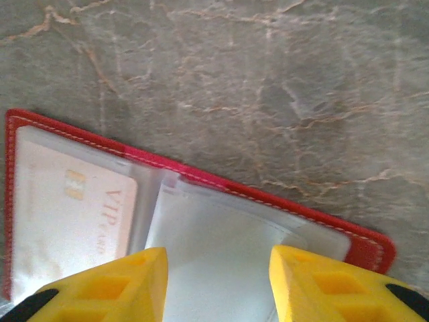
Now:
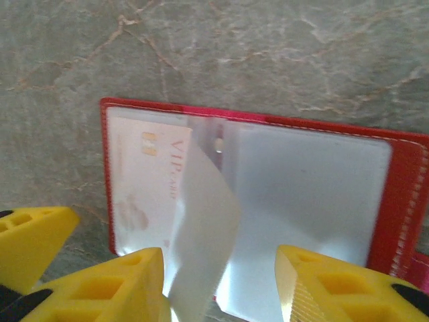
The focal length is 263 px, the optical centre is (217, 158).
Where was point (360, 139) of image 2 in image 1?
[321, 225]
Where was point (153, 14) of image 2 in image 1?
[98, 20]
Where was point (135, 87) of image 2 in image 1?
[61, 104]
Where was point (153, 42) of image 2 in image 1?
[93, 56]
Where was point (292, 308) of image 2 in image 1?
on the gripper
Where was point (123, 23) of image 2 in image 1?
[51, 17]
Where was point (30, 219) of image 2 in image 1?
out of view
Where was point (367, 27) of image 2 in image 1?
[348, 116]
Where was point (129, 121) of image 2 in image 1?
[48, 152]
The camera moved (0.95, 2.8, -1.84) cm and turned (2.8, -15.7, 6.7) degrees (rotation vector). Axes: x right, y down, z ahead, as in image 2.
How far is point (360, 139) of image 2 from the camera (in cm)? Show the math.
Same point in image 1: (321, 225)
Lens distortion: small
With the camera's turn undone = (321, 225) rotated by (-2.8, 15.7, -6.7) degrees = (429, 232)
Parallax in y = 232 - 139 = 93 px
Pixels from centre = 232 - 158 = 74 px
Depth = (focal length · move down - pixels from centre · move ahead) / parallax = (263 · 2.8 - 74 · (-1.84)) / 93 = (736.4 - (-136.16)) / 93 = 872.56 / 93 = 9.4 cm
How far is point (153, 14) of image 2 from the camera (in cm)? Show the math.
Same point in image 1: (98, 20)
Lens distortion: small
With the camera's turn undone = (98, 20) rotated by (-2.8, 15.7, -6.7) degrees = (166, 56)
Parallax in y = 56 - 14 = 42 px
Pixels from centre = 56 - 158 = -102 px
Depth = (focal length · move down - pixels from centre · move ahead) / parallax = (263 · 2.8 - (-102) · (-1.84)) / 42 = (736.4 - 187.68) / 42 = 548.72 / 42 = 13.1 cm
